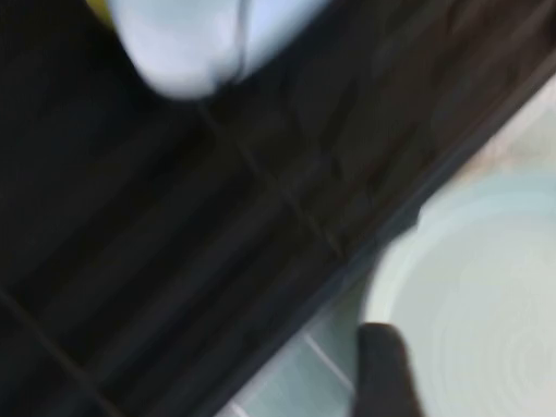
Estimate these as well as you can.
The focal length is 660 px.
Relative to the camera, the surface at (491, 25) sits at a depth of 0.404 m.
The surface at (82, 168) appears at a camera distance of 0.371 m.
The estimated depth of the surface at (459, 362) from the camera is 0.364 m.
Along the camera's viewing axis, the surface at (116, 304) is 0.351 m out.
The distance between the lens and the surface at (342, 335) is 0.376 m.
In this image, the depth of the surface at (208, 387) is roughly 0.339 m.
From the viewpoint of this photo, the surface at (155, 178) is 0.371 m away.
